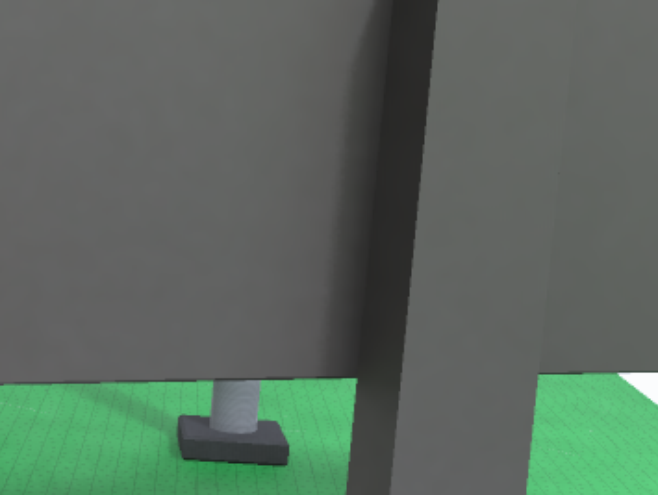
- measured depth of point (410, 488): 54 centimeters.
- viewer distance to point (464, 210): 54 centimeters.
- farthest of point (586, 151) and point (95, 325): Point (586, 151).
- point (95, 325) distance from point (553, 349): 18 centimeters.
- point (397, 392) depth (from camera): 54 centimeters.
